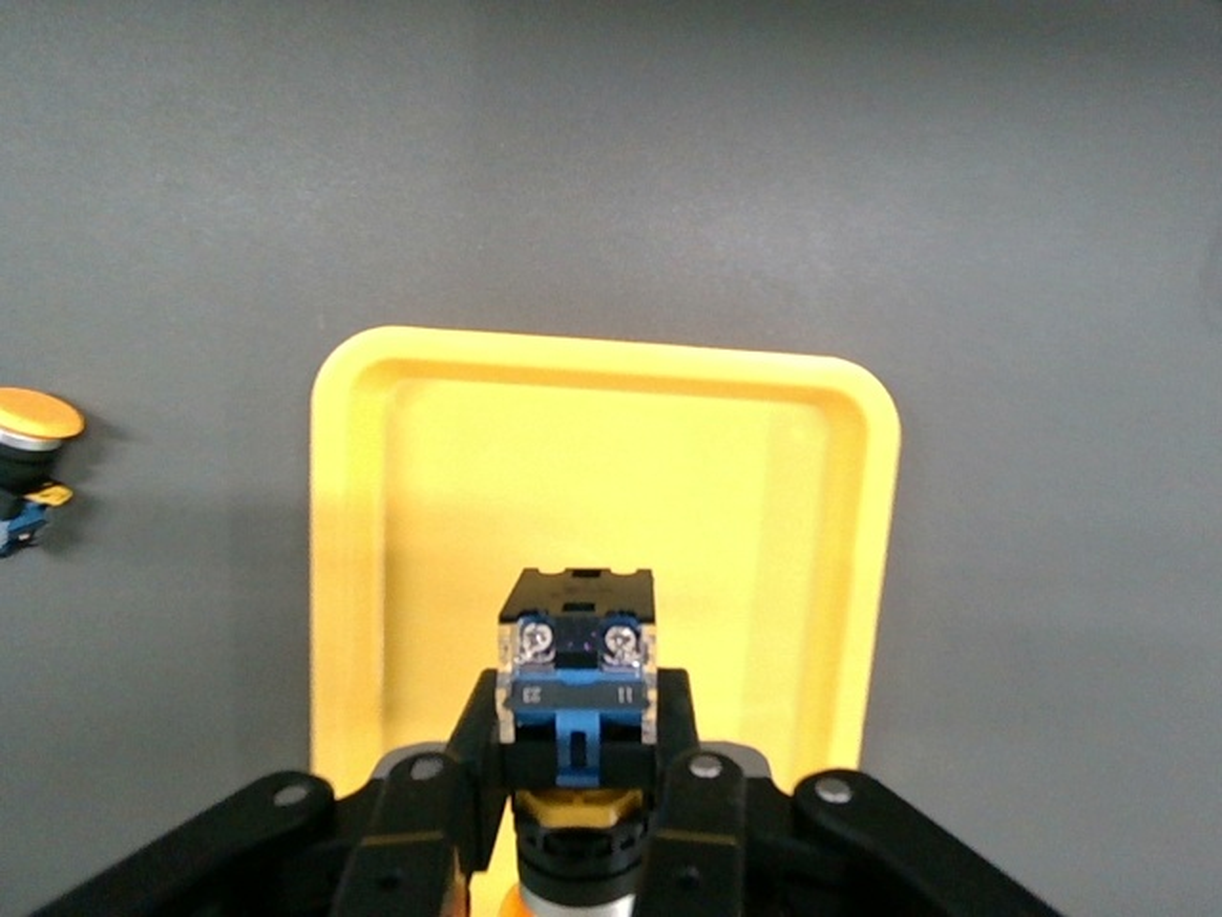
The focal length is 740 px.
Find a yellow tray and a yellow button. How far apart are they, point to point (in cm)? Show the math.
Yellow tray: at (478, 457), depth ~ 36.3 cm
Yellow button: at (35, 415), depth ~ 33.6 cm
Gap across the image ~ 20.1 cm
Depth gap = 36.3 - 33.6 = 2.7 cm
Distance = sqrt(gap across the image**2 + depth gap**2) = sqrt(20.1**2 + 2.7**2) = 20.3 cm
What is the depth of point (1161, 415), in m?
0.373
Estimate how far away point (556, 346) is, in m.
0.335
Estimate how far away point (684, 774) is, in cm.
11.5
